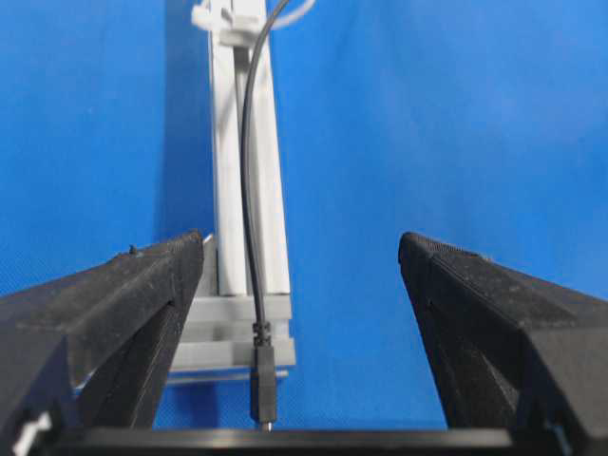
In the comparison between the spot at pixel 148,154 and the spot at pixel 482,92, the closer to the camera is the spot at pixel 148,154.
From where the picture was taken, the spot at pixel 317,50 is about 35.3 cm away.
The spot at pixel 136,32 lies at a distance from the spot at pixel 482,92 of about 20.4 cm.
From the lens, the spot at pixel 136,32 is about 33.3 cm away.
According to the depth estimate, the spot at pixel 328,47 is 35.6 cm from the camera.
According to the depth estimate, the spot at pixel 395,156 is 32.8 cm from the camera.
